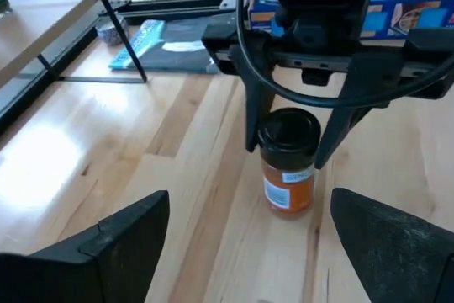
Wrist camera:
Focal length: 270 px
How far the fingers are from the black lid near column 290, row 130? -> Roughly 9.9 cm
